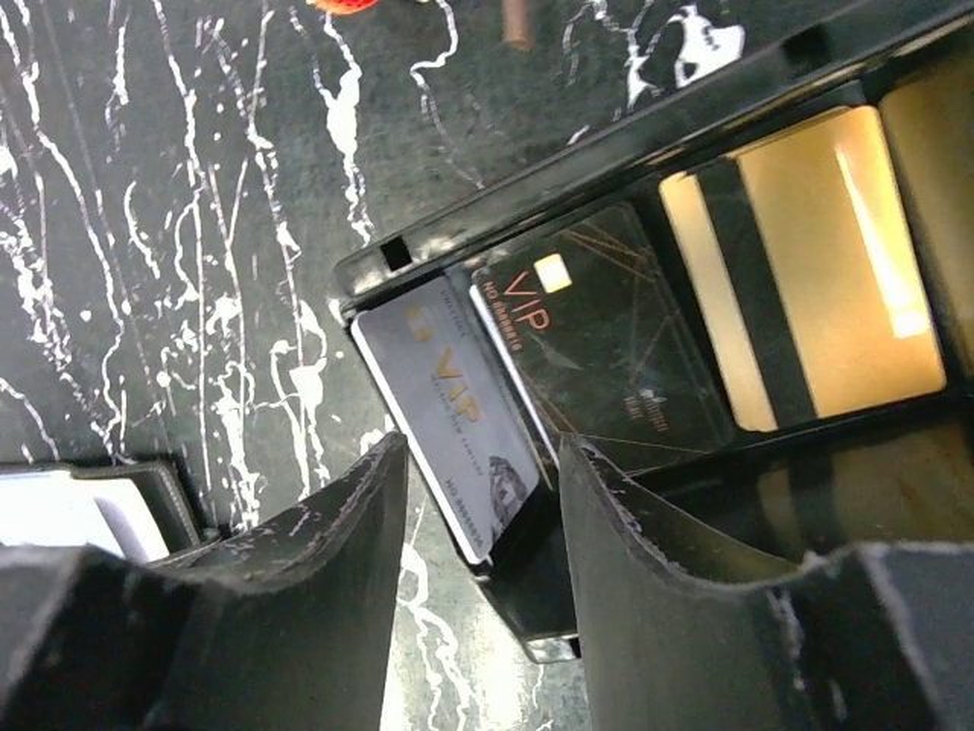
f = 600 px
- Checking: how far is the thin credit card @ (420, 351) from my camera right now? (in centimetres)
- 18.6 cm
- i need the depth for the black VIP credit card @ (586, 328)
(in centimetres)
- 19.8 cm
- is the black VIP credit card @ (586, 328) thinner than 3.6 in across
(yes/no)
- Yes
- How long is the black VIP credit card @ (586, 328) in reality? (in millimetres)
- 87 mm
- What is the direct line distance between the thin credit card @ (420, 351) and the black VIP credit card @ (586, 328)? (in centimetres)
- 5.5 cm
